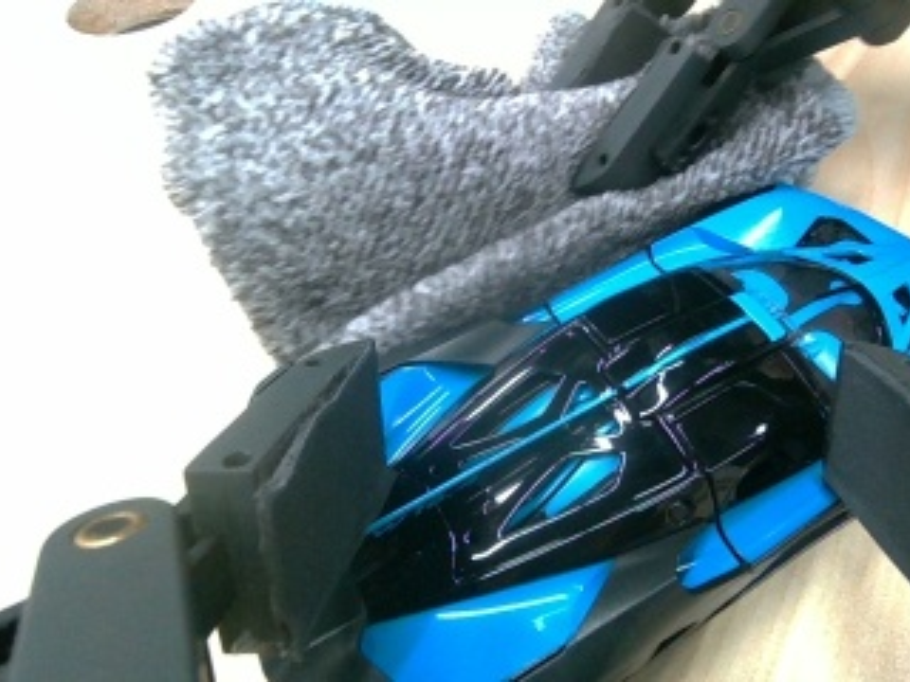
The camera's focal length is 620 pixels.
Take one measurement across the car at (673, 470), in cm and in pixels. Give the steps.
Real span: about 6.0 cm
Edges: (589, 283), (730, 597)
Span in the image = sqrt((730 - 589)^2 + (597 - 283)^2) = 344 px
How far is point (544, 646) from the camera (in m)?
0.082
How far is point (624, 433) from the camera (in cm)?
9.4
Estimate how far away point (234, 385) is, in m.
0.140
